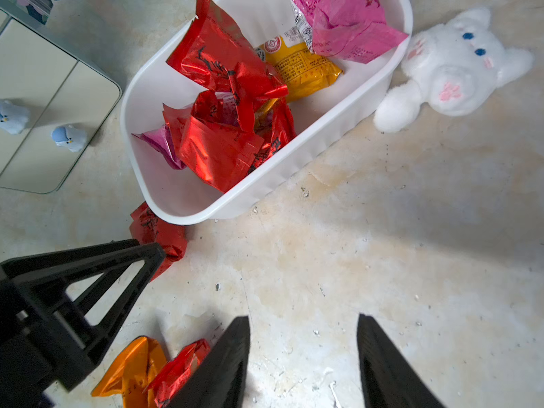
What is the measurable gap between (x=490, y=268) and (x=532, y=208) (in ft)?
0.174

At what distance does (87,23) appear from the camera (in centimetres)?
40.3

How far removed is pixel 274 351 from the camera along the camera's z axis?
0.676 feet

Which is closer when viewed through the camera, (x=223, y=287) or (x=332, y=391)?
(x=332, y=391)

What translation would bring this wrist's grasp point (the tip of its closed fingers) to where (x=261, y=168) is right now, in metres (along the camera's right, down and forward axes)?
(-0.016, -0.073, 0.069)

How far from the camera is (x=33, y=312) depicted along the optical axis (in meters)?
0.127

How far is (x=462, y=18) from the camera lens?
6.38 inches

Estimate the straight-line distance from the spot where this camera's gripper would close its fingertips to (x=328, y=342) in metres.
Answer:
0.119

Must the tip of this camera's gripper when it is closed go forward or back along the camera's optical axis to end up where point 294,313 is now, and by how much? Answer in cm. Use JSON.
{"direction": "forward", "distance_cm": 10.9}

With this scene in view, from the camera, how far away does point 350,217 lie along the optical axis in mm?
200

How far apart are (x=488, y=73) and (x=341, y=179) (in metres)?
0.127

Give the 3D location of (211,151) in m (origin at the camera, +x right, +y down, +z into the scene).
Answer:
(-0.045, -0.038, 0.179)

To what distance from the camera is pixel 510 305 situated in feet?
0.493

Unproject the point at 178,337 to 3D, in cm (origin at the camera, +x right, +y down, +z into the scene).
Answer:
(-9.3, 12.6, 24.3)

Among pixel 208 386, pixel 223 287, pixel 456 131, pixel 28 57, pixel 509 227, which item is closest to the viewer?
pixel 208 386

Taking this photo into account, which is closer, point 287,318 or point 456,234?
point 456,234

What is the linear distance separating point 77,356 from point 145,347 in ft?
0.349

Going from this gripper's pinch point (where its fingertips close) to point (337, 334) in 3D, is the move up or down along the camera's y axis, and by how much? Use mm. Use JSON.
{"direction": "down", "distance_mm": 53}

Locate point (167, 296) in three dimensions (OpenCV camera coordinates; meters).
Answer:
(-0.109, 0.092, 0.256)

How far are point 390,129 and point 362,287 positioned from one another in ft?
0.428

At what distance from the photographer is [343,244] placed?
19.9 cm

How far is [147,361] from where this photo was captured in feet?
0.753

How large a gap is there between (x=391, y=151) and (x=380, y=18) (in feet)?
0.317

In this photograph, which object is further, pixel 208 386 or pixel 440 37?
pixel 440 37

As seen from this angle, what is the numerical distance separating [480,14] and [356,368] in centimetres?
27.6

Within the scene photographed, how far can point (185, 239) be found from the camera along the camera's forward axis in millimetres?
248

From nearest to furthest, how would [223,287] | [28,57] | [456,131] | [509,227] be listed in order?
[509,227]
[456,131]
[223,287]
[28,57]
